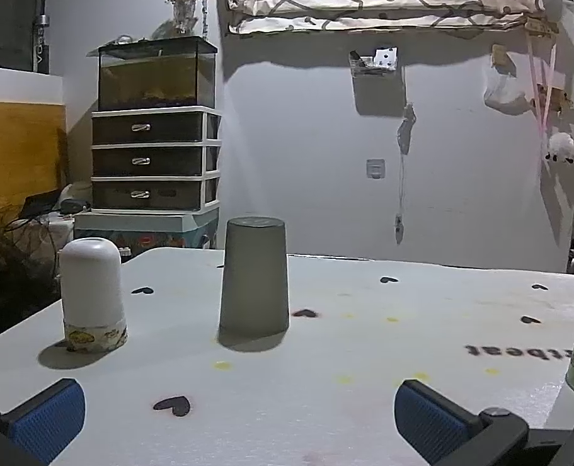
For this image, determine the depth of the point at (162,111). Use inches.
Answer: 45.8in
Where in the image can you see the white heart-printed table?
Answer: (304,444)
